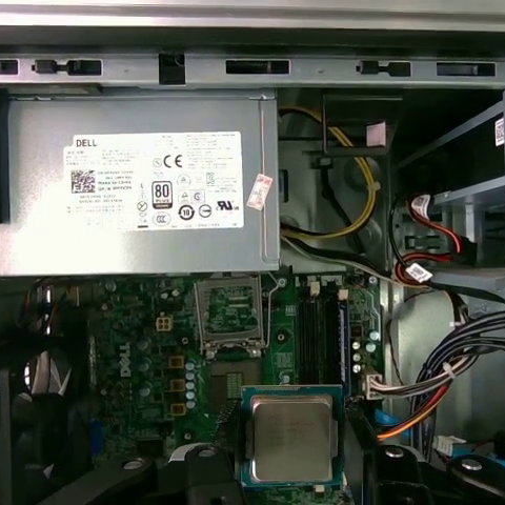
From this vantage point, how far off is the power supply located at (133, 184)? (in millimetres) Close to 182 millimetres.
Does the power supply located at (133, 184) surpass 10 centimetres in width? no
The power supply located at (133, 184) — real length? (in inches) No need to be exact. Approximately 5 inches.
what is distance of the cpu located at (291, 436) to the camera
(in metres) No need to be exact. I'd say 0.15 metres.
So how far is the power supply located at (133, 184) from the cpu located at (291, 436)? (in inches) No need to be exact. Roughly 5 inches in a straight line.
